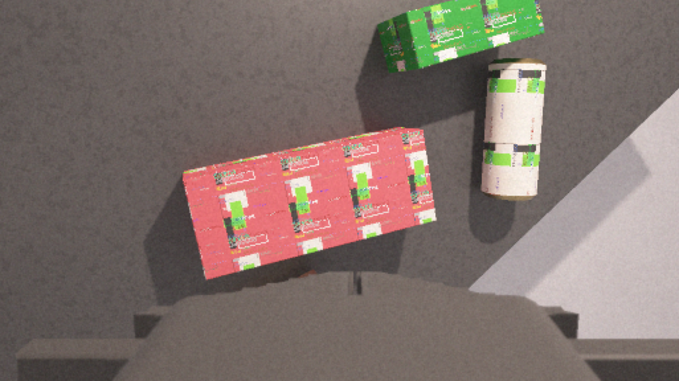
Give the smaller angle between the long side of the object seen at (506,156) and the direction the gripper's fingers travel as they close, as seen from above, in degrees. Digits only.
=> 88
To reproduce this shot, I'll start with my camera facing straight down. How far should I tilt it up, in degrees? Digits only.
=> 18
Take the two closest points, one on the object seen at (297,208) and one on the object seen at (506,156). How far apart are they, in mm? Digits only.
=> 69
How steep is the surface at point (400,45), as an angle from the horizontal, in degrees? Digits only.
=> 90
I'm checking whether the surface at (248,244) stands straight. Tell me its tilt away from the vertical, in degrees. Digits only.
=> 90
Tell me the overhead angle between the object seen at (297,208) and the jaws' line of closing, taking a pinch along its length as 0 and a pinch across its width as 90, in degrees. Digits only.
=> 10
